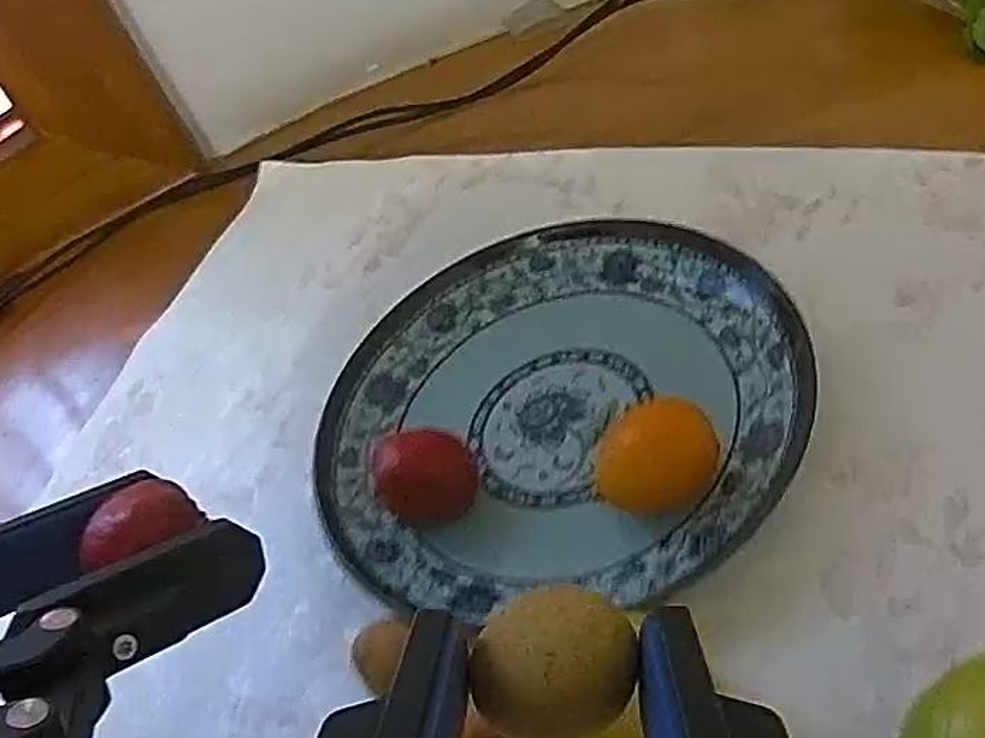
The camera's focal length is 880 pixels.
Ranking the objects by how close they appear to the image's bottom edge, closest first, does the small brown round fruit located at [552, 663] rank above the red fruit located at [425, 472]?
yes
If the red fruit located at [425, 472] were put where the small brown round fruit located at [552, 663] is and the small brown round fruit located at [552, 663] where the red fruit located at [425, 472] is, would the small brown round fruit located at [552, 663] be moving toward the camera?
no
Assuming identical actual sizes, which would cover fewer pixels: the red fruit located at [425, 472] or the small brown round fruit located at [552, 663]?
the red fruit
